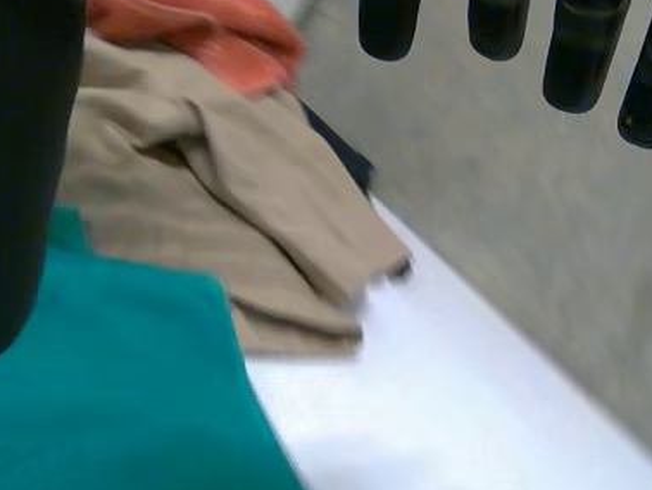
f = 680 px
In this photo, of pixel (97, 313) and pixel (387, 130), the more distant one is pixel (387, 130).
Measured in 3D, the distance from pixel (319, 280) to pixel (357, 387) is 3 in.
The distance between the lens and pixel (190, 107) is 17 in.
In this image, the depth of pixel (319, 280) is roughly 17 in.
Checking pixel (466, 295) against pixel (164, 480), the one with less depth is pixel (164, 480).
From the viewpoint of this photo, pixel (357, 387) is 15 in away.
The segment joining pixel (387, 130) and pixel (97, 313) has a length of 24 in.
